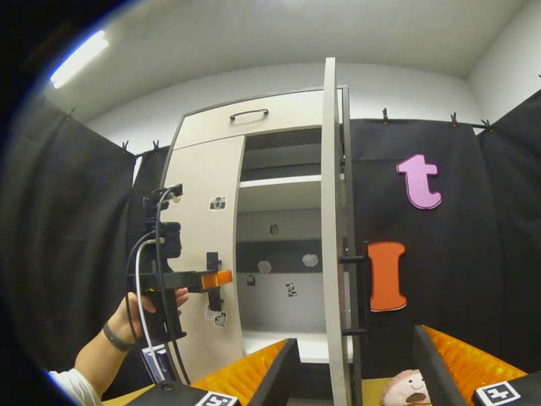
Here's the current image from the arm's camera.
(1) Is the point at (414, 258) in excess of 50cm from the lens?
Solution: Yep.
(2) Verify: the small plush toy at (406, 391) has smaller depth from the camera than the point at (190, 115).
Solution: Yep.
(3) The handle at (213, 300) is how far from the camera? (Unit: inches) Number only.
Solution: 19.8
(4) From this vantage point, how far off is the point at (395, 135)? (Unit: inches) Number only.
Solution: 41.6
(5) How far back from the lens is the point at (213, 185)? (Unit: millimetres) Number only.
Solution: 633
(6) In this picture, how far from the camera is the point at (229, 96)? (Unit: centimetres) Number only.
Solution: 218.2
